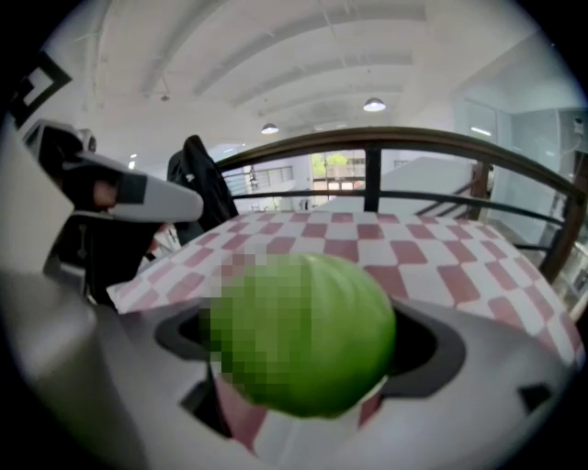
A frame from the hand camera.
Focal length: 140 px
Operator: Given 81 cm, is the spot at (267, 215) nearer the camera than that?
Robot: yep
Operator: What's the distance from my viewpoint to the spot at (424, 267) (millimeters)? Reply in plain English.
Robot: In this image, the depth of the spot at (424, 267) is roughly 184 mm.
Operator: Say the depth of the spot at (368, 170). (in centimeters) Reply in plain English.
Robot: In this image, the depth of the spot at (368, 170) is roughly 43.6 cm.
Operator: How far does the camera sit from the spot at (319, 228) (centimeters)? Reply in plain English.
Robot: From where the picture was taken, the spot at (319, 228) is about 37.2 cm away.
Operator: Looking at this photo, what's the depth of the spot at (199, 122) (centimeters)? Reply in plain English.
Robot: The spot at (199, 122) is at a depth of 282.1 cm.
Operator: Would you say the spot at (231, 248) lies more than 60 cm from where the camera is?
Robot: nope
